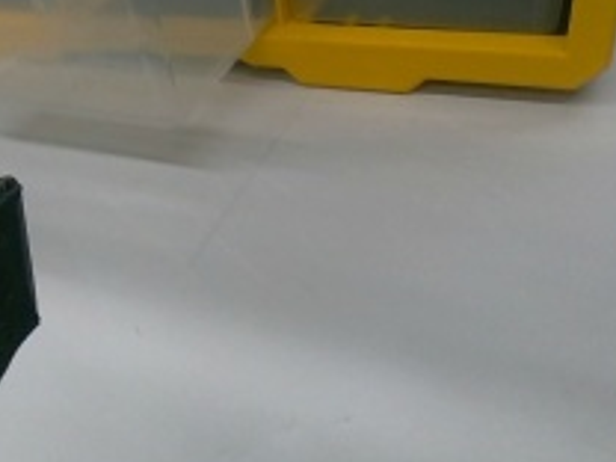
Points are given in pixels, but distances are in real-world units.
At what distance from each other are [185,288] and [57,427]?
54 mm

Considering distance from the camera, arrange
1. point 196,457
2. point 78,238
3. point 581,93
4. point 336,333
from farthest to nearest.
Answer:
point 581,93 → point 78,238 → point 336,333 → point 196,457

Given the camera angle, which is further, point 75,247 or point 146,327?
point 75,247

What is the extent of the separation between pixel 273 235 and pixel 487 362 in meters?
0.081

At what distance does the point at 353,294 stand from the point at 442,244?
0.035 meters

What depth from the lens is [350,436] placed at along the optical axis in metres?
0.162

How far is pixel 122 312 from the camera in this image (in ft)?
0.655

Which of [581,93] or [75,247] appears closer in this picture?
[75,247]

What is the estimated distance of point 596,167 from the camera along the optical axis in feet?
0.750

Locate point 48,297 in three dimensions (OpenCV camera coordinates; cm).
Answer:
(-8.3, 2.1, 20.7)

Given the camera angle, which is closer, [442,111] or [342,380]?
[342,380]

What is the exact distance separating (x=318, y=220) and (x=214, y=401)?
0.075m

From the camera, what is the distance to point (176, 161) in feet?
0.846

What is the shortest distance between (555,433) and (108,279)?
13.8 centimetres

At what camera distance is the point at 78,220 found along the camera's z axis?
235 mm

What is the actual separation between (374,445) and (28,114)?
23.1 cm

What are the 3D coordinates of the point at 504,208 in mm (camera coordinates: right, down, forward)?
(66, -8, 218)

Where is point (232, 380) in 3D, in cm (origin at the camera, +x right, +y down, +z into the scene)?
(-2.0, 4.0, 17.7)

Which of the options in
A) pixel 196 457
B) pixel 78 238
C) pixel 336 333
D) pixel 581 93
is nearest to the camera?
pixel 196 457

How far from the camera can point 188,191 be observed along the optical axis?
0.796 ft

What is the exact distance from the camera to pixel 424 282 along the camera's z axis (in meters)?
0.197

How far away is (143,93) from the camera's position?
0.757 ft

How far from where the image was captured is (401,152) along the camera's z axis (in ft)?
0.811
